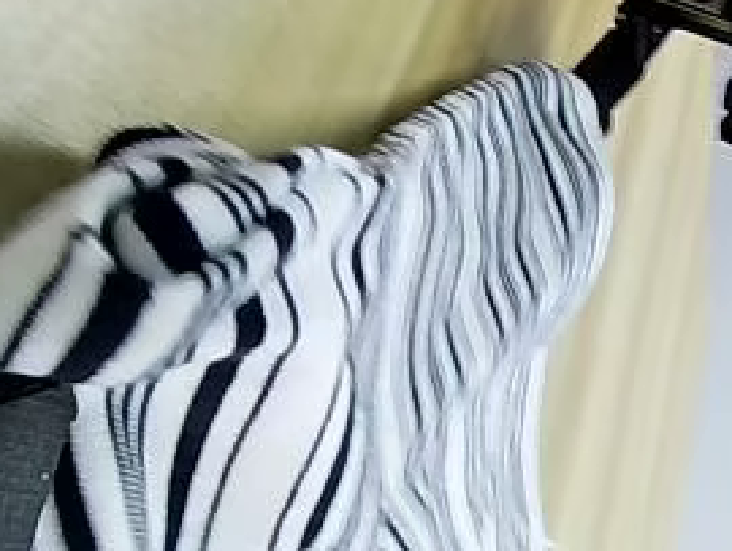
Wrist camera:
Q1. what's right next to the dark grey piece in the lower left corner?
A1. the striped fabric

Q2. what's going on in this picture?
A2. a crumpled piece of white fabric with black stripes is bunched up in front of a pale yellowish surface, with dark gripper-like parts at the edges.

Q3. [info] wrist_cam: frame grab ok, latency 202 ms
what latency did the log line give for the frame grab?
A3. the log gives a latency of 202 ms.

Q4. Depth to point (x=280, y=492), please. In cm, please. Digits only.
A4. 14.9

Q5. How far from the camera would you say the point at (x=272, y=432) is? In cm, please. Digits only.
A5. 14.5

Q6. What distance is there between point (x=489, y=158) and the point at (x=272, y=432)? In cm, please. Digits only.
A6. 11.3

